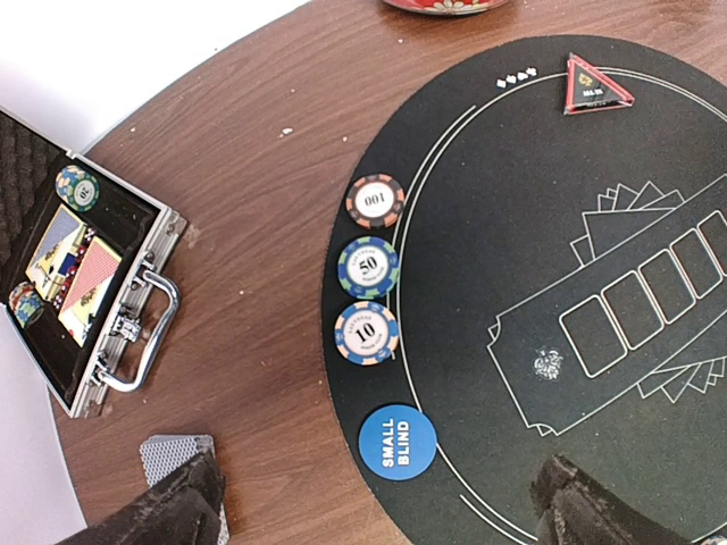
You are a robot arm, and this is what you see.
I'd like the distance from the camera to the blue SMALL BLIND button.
22.3 centimetres
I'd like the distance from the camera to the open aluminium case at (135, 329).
26.5 centimetres
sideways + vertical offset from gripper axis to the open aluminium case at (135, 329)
19.3 centimetres to the left; 5.6 centimetres down
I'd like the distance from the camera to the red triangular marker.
25.2 centimetres
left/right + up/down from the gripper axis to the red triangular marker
17.8 centimetres to the right; 13.3 centimetres up
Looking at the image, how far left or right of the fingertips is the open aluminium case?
19.3 centimetres to the left
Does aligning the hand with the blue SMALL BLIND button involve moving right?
yes
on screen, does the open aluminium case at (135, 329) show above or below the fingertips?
above
